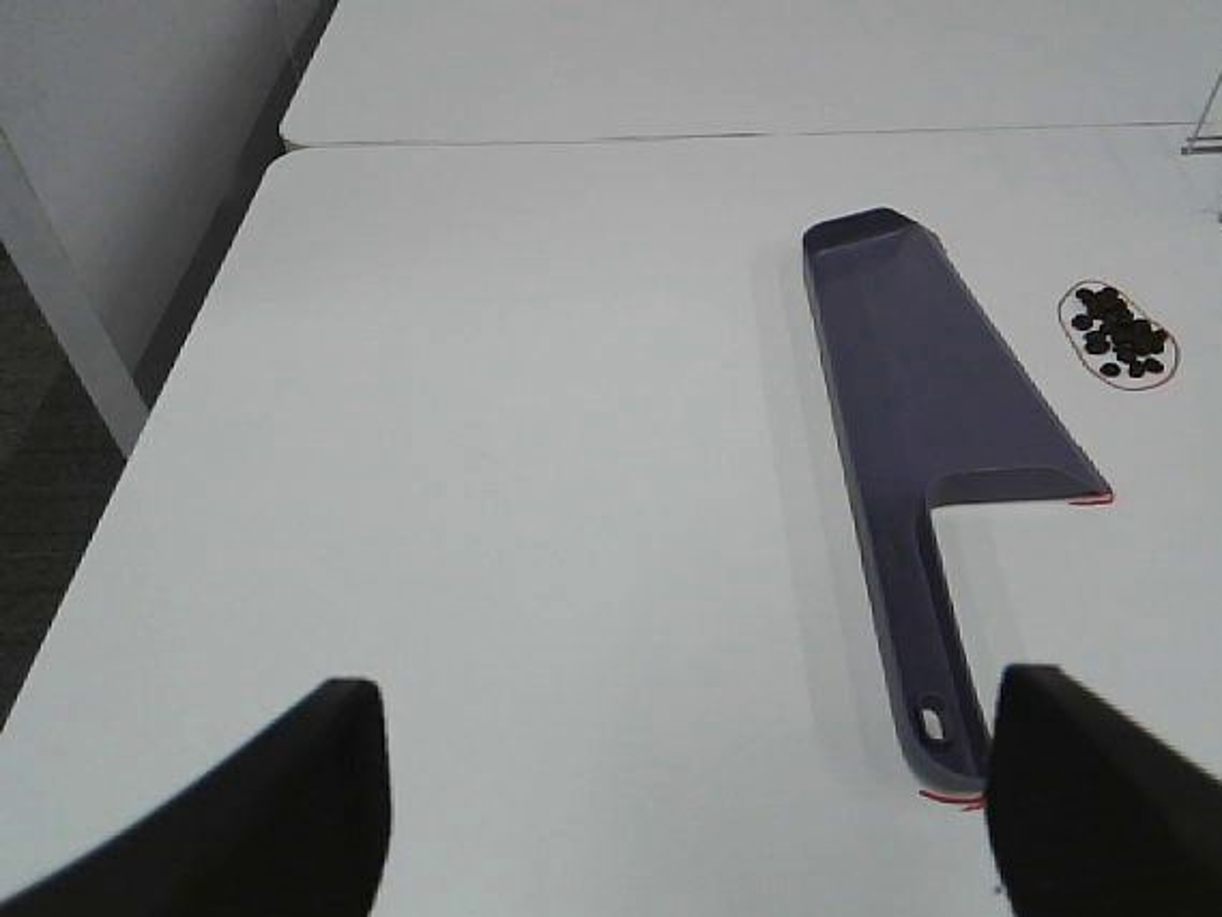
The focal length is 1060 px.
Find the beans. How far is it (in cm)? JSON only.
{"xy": [1122, 336], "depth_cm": 52.9}
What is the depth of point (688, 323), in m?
0.545
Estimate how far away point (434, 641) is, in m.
0.425
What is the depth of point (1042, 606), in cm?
42.8
